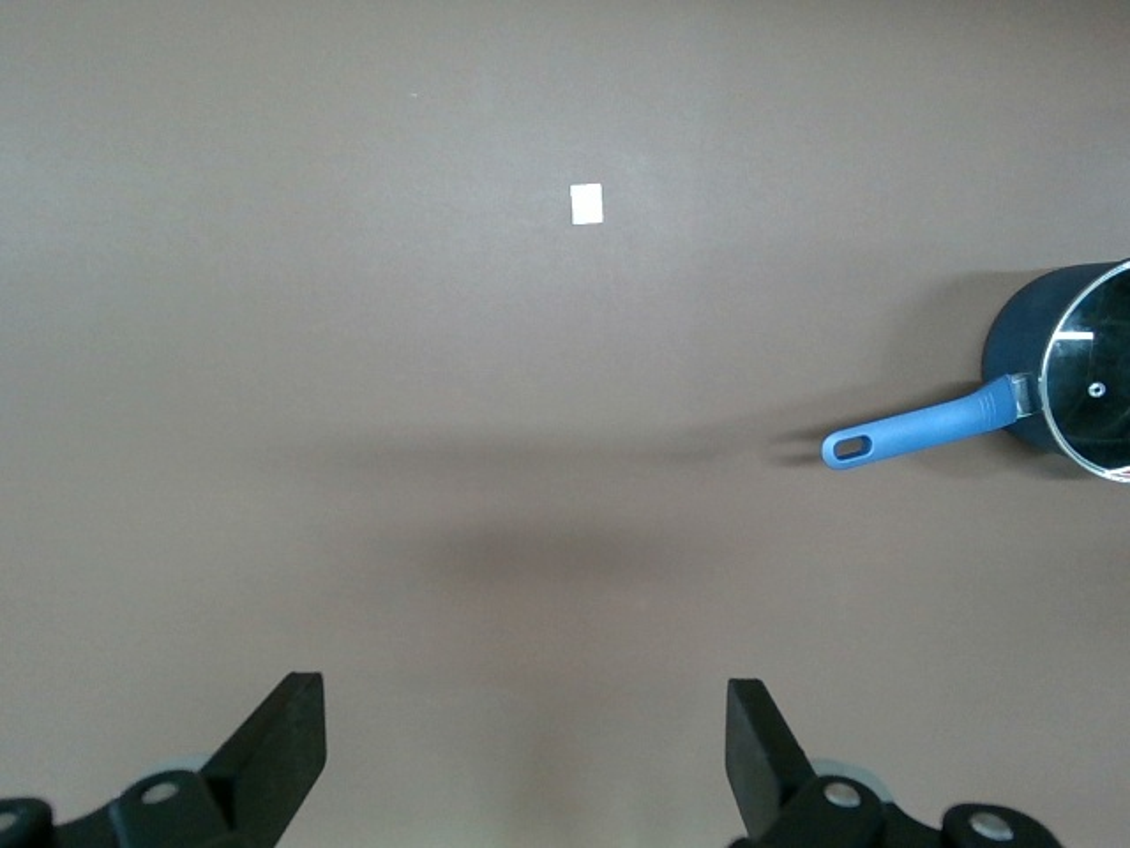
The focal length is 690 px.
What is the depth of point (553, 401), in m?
0.583
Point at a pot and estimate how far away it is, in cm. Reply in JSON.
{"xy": [1070, 363], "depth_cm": 54.7}
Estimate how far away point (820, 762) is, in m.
0.645
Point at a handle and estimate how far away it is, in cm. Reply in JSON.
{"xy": [922, 431], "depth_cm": 51.5}
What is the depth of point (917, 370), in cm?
58.2
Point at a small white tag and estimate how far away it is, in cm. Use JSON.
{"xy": [587, 204], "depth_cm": 55.4}
